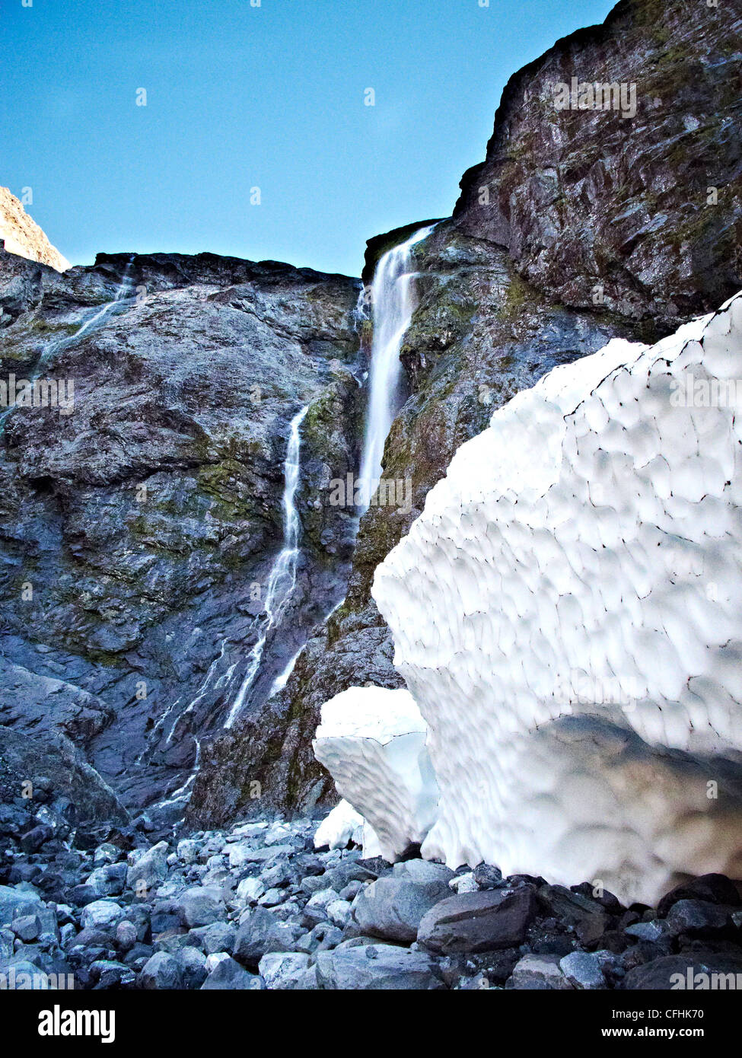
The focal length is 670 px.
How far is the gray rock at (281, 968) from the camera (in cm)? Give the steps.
Edge pixels: (259, 975), (308, 955)
True size ≈ 31.2 cm
Size in pixels = √((308 - 259)² + (975 - 955)²) = 53 px
Distance = focal length · true size / size in pixels = 670 · 31.2 / 53 = 394.4 cm
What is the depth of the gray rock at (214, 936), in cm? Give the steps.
Edge pixels: (186, 941), (236, 934)
True size ≈ 34.8 cm
Size in pixels = √((236 - 186)² + (941 - 934)²) = 50 px
Distance = focal length · true size / size in pixels = 670 · 34.8 / 50 = 466.3 cm
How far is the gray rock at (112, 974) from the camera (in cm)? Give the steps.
Edge pixels: (89, 978), (134, 972)
True size ≈ 29.6 cm
Size in pixels = √((134 - 89)² + (978 - 972)²) = 45 px
Distance = focal length · true size / size in pixels = 670 · 29.6 / 45 = 440.7 cm
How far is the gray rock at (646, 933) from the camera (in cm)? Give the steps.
Edge pixels: (624, 933), (666, 926)
True size ≈ 19.8 cm
Size in pixels = √((666 - 624)² + (933 - 926)²) = 43 px
Distance = focal length · true size / size in pixels = 670 · 19.8 / 43 = 308.5 cm
